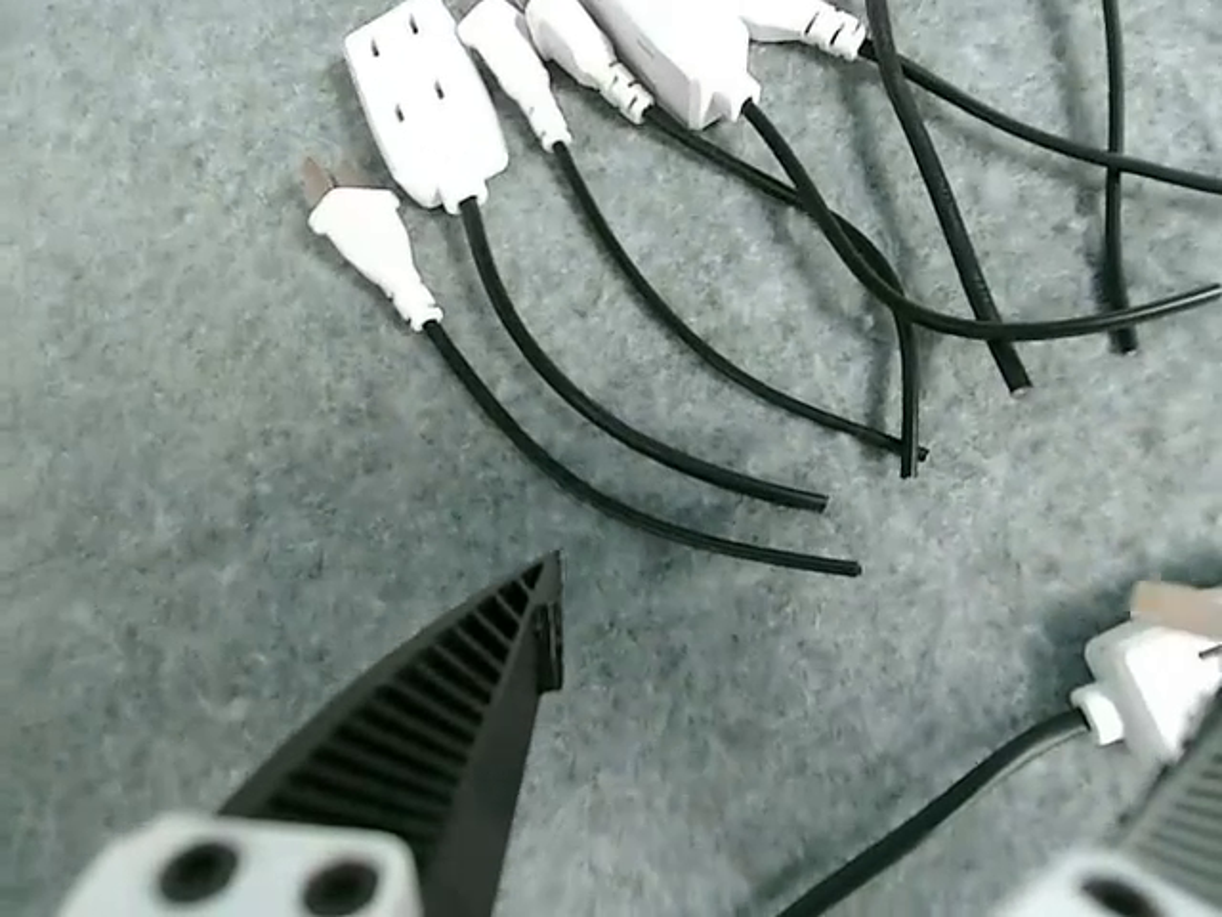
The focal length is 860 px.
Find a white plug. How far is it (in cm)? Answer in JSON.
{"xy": [566, 37], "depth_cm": 22.2}
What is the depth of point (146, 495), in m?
0.230
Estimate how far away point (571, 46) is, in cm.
22.2
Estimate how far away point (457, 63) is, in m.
0.219
